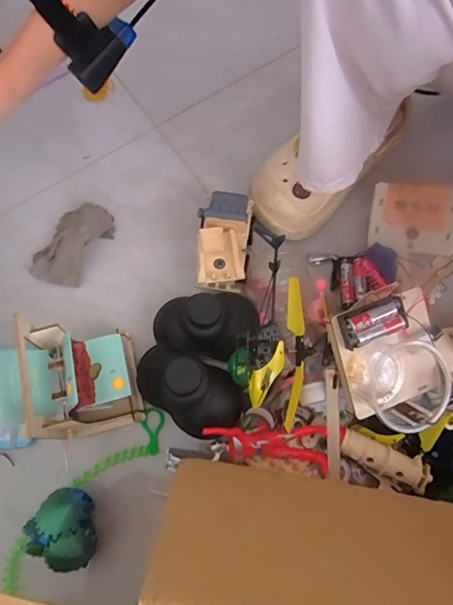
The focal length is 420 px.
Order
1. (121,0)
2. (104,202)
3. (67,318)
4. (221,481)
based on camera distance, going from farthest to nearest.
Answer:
(104,202)
(67,318)
(121,0)
(221,481)

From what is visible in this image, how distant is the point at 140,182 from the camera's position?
54.9 cm

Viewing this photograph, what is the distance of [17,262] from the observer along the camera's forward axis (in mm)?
510

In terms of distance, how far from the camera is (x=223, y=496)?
10.56 inches

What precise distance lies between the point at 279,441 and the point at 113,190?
36.7cm

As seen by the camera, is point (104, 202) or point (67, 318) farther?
point (104, 202)

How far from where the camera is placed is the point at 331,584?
231 millimetres

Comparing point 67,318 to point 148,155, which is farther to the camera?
point 148,155

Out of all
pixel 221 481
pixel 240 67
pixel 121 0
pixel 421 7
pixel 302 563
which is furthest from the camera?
pixel 240 67

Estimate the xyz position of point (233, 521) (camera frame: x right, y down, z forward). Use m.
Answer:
(0.004, 0.127, 0.250)

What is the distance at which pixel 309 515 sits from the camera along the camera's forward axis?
28.4cm

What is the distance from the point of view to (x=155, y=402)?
44.1 centimetres

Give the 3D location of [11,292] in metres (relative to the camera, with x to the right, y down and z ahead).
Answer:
(-0.261, -0.013, 0.502)

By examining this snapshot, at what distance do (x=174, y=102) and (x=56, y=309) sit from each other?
0.333 metres

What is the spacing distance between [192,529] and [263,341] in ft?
0.617

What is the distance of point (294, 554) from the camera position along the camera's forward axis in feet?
0.802

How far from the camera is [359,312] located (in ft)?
1.250

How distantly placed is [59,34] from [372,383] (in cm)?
41.1

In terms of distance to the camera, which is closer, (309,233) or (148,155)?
(309,233)

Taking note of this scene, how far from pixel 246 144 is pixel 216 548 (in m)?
0.482

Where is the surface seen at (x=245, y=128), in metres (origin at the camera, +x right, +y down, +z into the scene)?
(0.027, -0.241, 0.575)

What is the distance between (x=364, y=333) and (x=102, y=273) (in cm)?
31.2

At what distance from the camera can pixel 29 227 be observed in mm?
522
